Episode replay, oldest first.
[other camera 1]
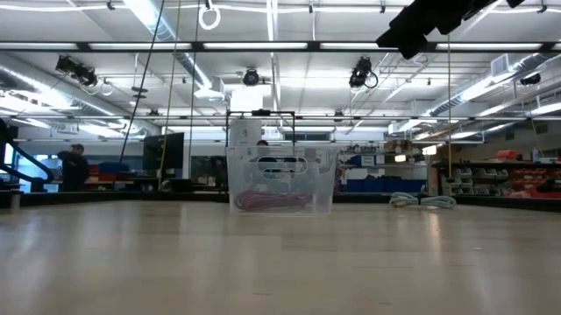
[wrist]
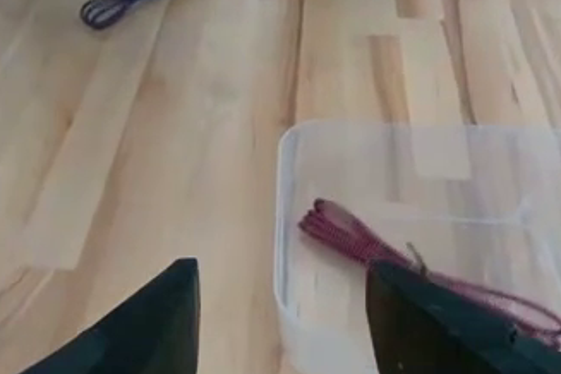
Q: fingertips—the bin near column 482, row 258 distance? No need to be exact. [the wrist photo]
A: 305 mm
